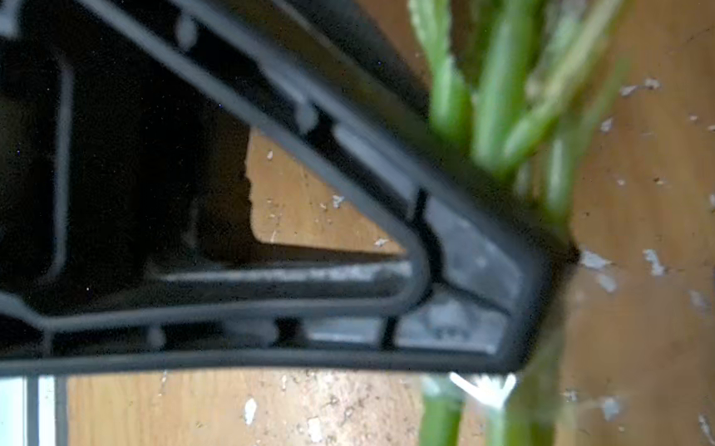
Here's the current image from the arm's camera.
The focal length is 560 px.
1. Give the depth of the spot at 74,431 relative to the camera. [cm] A rough figure will do.
25 centimetres
2. Please tell me whether the spot at 699,52 or the spot at 151,363 is farther from the camera.
The spot at 699,52
3. How far is the spot at 60,296 from the spot at 697,352? [cm] A rough figure will do.
17 centimetres
4. what is distance of the spot at 120,237 to the camera
[cm] A rough figure will do.
8 centimetres
5. So how far away from us is the spot at 651,129 in this picture? [cm] A rough figure will do.
19 centimetres
6. What's the distance to the spot at 697,352 from the camera position? [cm] A rough figure will do.
17 centimetres
7. Based on this photo, what's the distance between the spot at 151,363 and the spot at 651,129? [cm] A rough figure will do.
17 centimetres
8. What's the range from the camera to the spot at 60,296? [cm] A rough figure will do.
8 centimetres
